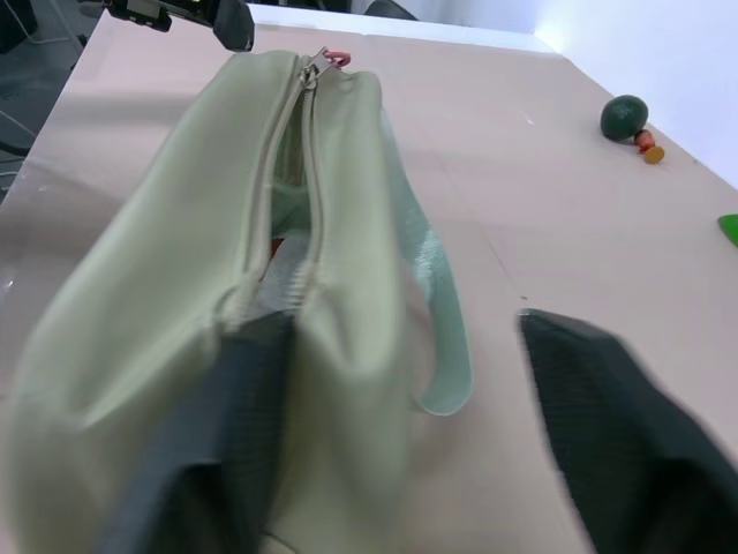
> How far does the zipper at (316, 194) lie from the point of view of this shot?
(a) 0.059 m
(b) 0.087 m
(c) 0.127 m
c
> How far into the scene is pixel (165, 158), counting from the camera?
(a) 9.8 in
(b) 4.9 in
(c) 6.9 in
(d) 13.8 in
b
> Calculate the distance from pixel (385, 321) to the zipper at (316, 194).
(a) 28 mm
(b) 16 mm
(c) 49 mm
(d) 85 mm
c
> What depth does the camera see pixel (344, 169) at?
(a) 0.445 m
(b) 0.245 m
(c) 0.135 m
c
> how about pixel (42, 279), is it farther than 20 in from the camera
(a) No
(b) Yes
a
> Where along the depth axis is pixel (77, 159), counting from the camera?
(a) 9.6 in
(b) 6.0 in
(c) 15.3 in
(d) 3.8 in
c
